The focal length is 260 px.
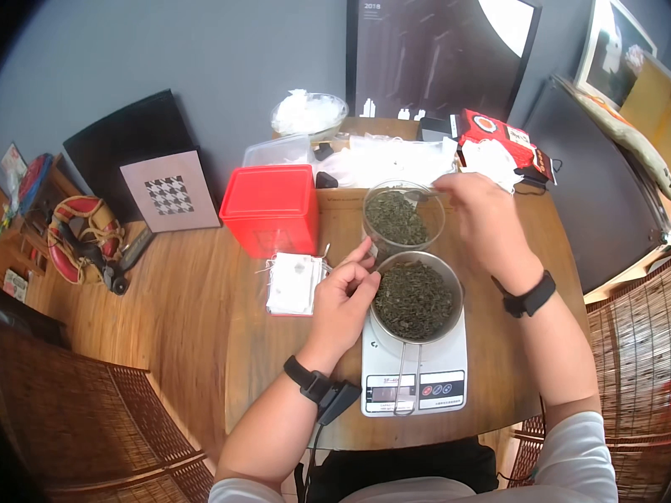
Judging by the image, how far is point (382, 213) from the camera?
14.96 inches

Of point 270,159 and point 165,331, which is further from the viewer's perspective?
point 165,331

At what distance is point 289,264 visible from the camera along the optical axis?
0.381 metres

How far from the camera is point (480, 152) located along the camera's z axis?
1.389 feet

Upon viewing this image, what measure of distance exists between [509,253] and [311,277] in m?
0.263

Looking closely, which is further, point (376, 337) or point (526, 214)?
point (526, 214)

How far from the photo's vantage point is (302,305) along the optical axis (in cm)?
36.0

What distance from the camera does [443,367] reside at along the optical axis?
0.313 meters

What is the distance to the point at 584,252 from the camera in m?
0.689

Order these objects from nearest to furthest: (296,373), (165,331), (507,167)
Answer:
(296,373) < (507,167) < (165,331)

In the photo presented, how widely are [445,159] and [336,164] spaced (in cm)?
20.5

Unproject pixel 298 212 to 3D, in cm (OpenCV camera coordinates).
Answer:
(-4.7, -4.9, 32.2)

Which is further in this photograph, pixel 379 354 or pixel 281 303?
pixel 281 303

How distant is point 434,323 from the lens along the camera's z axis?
29.6 centimetres

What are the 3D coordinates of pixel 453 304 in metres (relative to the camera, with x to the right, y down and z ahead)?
(0.152, 0.070, 0.307)

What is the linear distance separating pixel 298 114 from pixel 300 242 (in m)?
0.260

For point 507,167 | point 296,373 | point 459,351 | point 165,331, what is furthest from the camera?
point 165,331

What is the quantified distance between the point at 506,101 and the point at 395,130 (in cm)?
60.6

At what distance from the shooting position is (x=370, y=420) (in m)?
0.304

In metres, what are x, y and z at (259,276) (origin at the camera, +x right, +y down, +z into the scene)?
(-0.123, 0.041, 0.405)

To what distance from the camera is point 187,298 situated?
1.092 meters

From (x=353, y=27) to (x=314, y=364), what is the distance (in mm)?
876

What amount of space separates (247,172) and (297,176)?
0.074 metres
